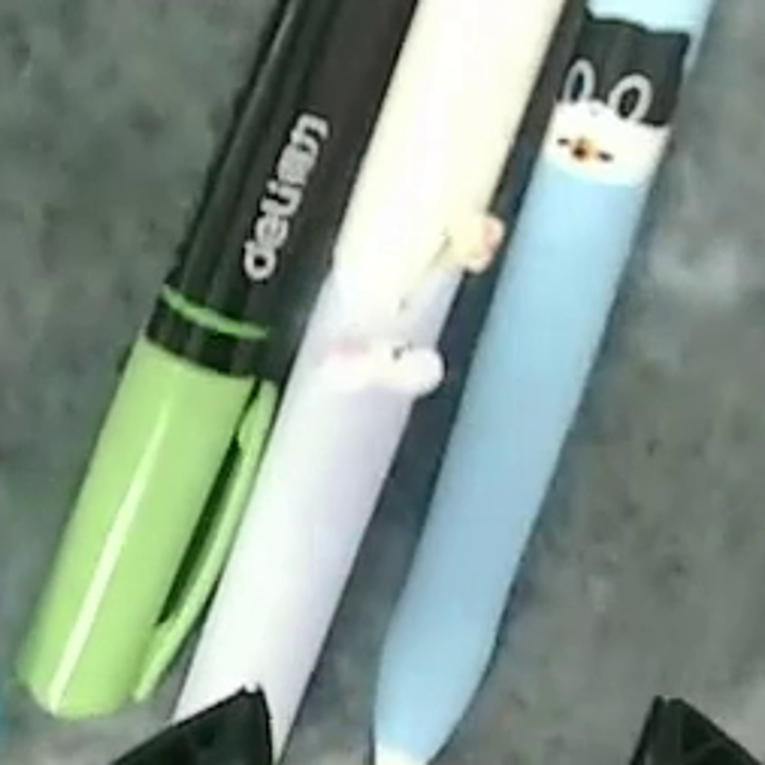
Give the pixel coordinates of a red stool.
not in frame
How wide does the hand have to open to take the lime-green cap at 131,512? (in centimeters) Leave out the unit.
1.5
